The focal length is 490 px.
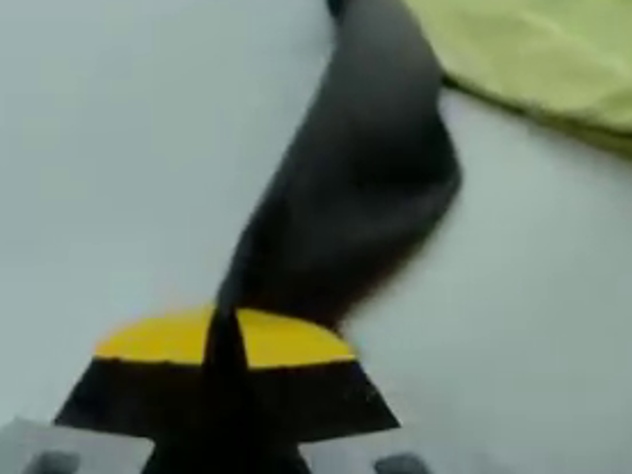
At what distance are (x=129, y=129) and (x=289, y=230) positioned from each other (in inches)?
4.21

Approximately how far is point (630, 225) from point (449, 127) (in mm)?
106

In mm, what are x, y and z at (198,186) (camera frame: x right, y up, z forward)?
(-48, 20, 192)

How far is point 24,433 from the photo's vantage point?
0.211ft

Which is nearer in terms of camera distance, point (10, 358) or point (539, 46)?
point (10, 358)

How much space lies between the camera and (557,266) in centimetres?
18.9

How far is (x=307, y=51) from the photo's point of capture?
9.29 inches

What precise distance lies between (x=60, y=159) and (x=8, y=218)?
37 mm

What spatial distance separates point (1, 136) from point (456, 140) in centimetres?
21.5

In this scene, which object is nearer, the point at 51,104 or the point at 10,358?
the point at 10,358

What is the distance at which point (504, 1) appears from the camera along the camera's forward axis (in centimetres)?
26.3

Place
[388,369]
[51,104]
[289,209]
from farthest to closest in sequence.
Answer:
[51,104] > [388,369] > [289,209]

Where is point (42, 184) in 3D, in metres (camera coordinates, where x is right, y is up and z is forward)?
(-0.115, 0.018, 0.183)

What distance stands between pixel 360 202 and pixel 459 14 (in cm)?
15.8

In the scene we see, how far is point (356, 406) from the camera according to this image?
0.09 m

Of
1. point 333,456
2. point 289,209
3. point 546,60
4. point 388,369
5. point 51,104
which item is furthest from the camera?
point 546,60

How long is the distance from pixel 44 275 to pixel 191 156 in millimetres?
79

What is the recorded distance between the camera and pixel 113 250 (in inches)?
6.87

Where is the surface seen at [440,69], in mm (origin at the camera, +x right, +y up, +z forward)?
(62, 77, 220)

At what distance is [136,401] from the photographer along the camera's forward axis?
0.08m

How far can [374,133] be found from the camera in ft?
0.56

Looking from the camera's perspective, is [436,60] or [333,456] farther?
[436,60]

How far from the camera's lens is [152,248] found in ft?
0.58
